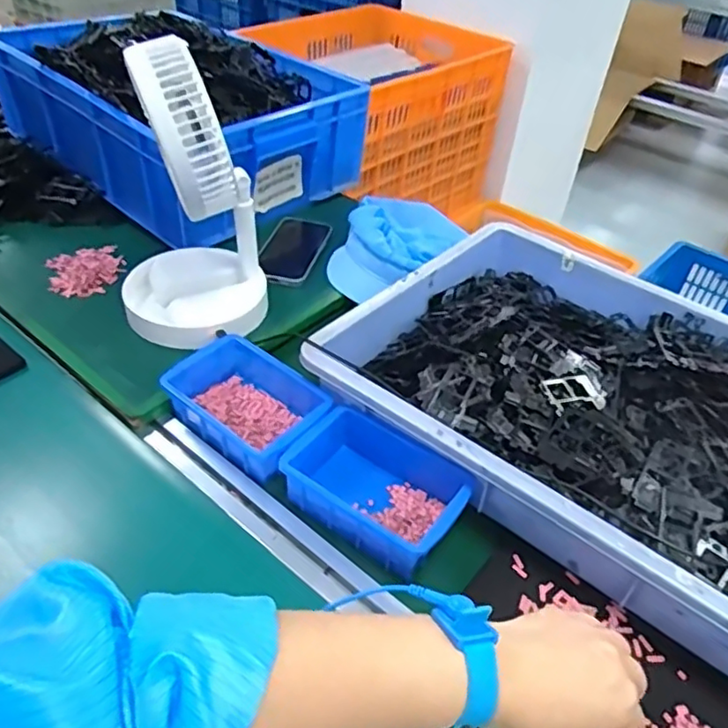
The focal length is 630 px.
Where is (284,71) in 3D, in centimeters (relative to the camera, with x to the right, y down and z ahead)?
(-11.5, -42.1, 90.7)

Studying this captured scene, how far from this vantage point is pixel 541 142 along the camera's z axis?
1.841m

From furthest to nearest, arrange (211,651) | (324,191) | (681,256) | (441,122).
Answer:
(681,256) > (441,122) > (324,191) > (211,651)

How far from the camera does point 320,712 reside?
1.002ft

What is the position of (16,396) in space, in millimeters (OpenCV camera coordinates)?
(-354, 33, 633)

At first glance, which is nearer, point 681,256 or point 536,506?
point 536,506

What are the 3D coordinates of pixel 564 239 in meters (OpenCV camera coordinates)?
(0.473, -0.294, 1.490)

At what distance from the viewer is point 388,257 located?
74.5 centimetres

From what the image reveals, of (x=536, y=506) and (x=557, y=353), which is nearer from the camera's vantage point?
(x=536, y=506)

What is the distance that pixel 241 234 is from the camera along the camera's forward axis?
2.234ft

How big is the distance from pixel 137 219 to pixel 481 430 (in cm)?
53.8

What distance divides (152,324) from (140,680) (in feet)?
1.516

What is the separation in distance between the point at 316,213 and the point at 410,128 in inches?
18.84

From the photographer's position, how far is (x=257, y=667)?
0.926 feet

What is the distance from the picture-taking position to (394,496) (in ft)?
1.840

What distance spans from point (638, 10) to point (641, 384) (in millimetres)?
2419

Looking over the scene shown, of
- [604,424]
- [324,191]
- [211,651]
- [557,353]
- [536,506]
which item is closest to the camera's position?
[211,651]

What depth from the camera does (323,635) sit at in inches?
12.56

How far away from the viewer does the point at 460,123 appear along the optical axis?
4.582 ft

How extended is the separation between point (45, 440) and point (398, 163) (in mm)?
912

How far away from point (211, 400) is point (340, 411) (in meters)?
0.141

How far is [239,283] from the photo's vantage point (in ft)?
2.313

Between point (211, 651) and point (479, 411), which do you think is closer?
point (211, 651)
